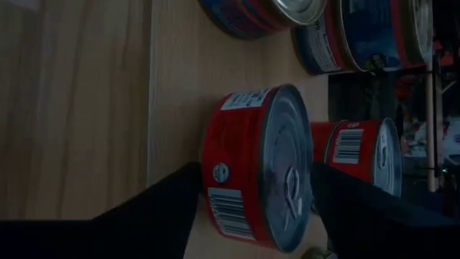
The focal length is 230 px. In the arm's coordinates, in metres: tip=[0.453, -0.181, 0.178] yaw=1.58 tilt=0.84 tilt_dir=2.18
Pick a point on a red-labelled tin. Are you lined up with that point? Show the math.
Red-labelled tin: pixel (259, 169)
Where the gripper would land, going straight down: (254, 170)
Error right in the picture ≈ -0.009 m, after correcting for the viewing angle (in raw pixels, the point is right of the landing spot)
Error up in the picture ≈ 0.002 m
Picture right, in the arm's axes = (cos(yaw), sin(yaw)) = (cos(1.58), sin(1.58)) = (-0.009, 1.000)
Picture up, in the arm's axes = (-sin(yaw), cos(yaw)) = (-1.000, -0.009)
Move = error right * picture right + error up * picture up = -0.009 * (-0.009, 1.000) + 0.002 * (-1.000, -0.009) = (-0.002, -0.009) m
Target = tip + move = (0.453, -0.181) + (-0.002, -0.009) = (0.451, -0.190) m
Length of the move = sqrt((-0.002)^2 + (-0.009)^2) = 0.009 m
Lined up (within 0.02 m)? 0.009 < 0.02, so yes
